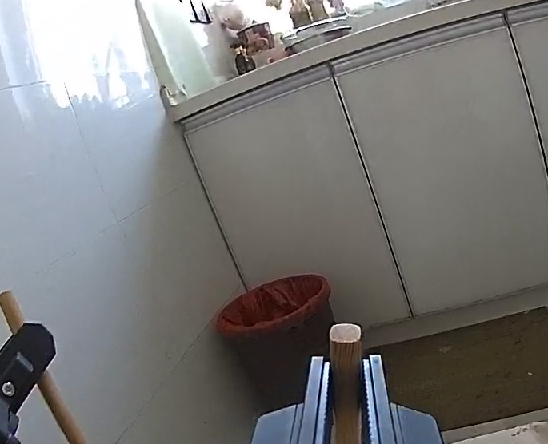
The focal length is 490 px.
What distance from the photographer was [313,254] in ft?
3.952

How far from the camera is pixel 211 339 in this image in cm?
108.6

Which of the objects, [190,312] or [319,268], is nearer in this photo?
[190,312]

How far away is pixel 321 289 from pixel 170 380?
388 mm

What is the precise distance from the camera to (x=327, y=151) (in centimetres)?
110.8

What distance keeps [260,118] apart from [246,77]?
102 mm

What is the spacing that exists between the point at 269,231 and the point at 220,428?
485 millimetres

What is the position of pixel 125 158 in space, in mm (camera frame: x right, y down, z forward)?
(-306, -131, 975)

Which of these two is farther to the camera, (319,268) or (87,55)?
(319,268)

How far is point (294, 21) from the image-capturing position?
157.4cm

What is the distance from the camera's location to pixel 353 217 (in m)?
1.144

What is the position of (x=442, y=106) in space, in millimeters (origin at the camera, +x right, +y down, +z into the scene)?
(355, -254, 1001)

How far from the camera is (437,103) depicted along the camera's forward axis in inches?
39.41

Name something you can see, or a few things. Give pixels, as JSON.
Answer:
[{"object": "red-lined bin", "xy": [274, 310]}]

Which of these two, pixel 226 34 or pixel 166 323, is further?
pixel 226 34

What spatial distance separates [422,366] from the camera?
3.605 ft

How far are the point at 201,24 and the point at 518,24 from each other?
0.947 meters

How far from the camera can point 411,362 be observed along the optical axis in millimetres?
1130
